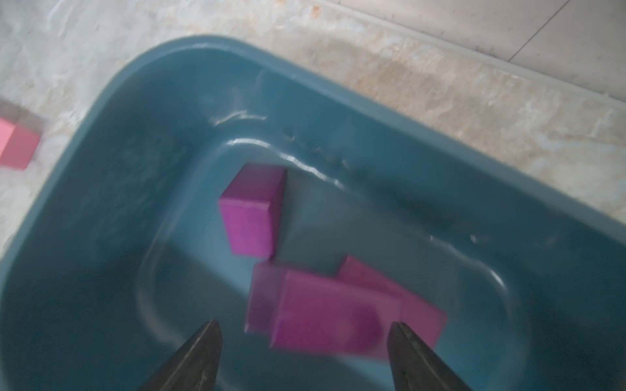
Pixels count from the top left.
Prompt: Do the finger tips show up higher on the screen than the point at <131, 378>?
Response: Yes

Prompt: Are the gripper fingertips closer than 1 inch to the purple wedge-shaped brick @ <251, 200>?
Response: No

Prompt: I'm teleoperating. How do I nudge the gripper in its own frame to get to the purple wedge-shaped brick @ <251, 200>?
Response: Left 3.1 cm; up 3.5 cm; forward 4.4 cm

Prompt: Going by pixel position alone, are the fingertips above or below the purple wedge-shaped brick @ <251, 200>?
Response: Below

